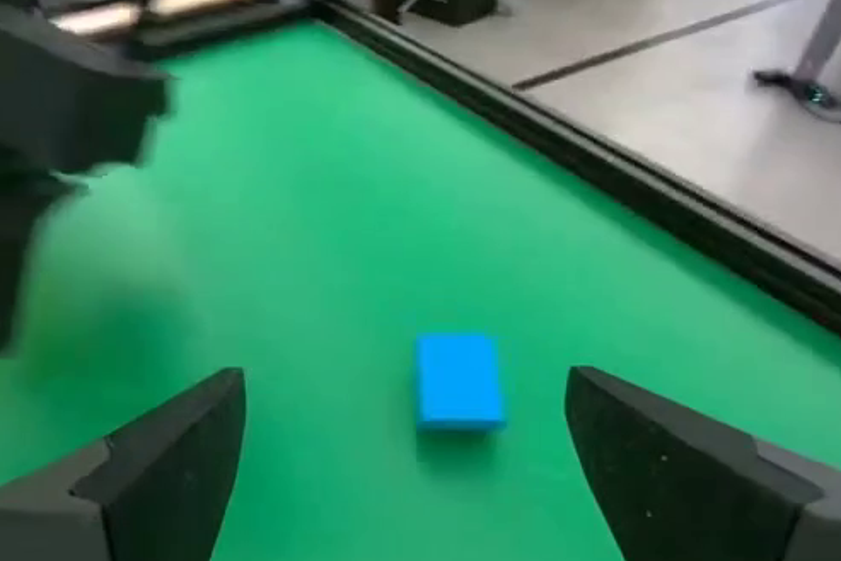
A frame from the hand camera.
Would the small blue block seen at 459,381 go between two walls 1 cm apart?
no
